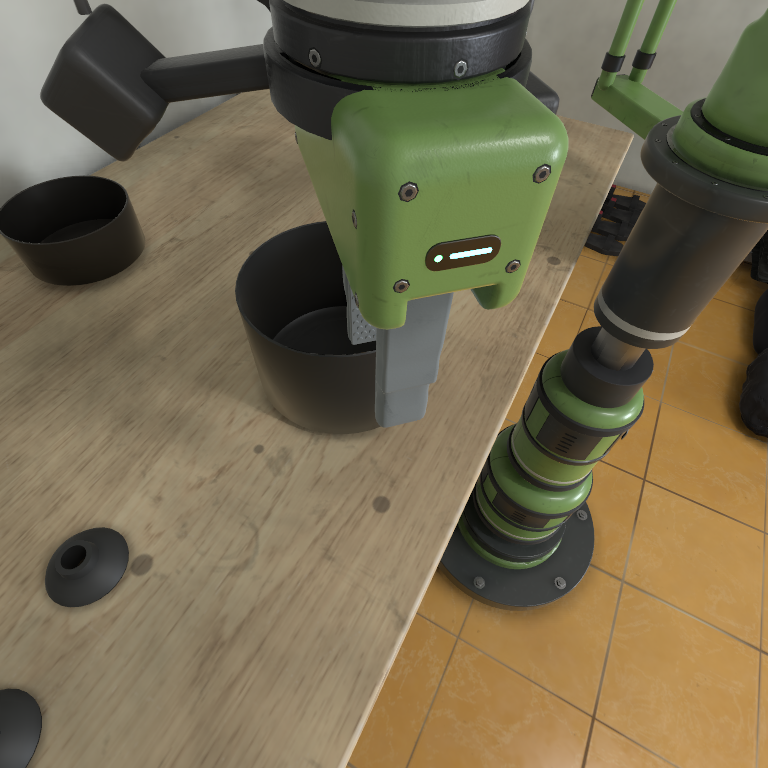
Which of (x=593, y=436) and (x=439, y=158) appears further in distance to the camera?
(x=593, y=436)

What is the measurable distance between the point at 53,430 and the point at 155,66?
1.113 ft

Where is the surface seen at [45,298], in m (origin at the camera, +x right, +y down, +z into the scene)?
(-0.336, -0.085, 0.455)

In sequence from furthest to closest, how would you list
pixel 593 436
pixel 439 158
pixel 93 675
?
pixel 593 436 > pixel 93 675 > pixel 439 158

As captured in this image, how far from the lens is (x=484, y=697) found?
94.9 cm

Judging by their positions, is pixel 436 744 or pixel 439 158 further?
pixel 436 744

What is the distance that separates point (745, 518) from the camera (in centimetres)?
119.9

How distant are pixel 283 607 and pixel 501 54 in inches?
11.89

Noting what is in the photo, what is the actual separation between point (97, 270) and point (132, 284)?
3.2cm

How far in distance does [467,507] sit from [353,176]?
3.473 ft

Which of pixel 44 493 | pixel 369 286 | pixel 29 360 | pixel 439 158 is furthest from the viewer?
pixel 29 360

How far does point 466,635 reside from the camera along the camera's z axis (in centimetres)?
101.6

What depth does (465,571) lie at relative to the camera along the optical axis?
41.50 inches

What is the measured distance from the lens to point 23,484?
337 mm

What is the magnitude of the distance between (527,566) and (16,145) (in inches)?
44.92

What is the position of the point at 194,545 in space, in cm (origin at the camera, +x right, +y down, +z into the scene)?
(-13.0, 11.1, 31.5)

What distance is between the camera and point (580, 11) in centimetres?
180.6

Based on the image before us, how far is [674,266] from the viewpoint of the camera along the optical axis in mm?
472

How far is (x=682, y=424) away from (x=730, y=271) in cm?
107.3

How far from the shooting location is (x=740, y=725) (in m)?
0.93

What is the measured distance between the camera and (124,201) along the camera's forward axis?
49.7 centimetres

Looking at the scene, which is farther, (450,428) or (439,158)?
(450,428)

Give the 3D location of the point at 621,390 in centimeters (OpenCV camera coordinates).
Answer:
(32.5, 0.9, 62.7)
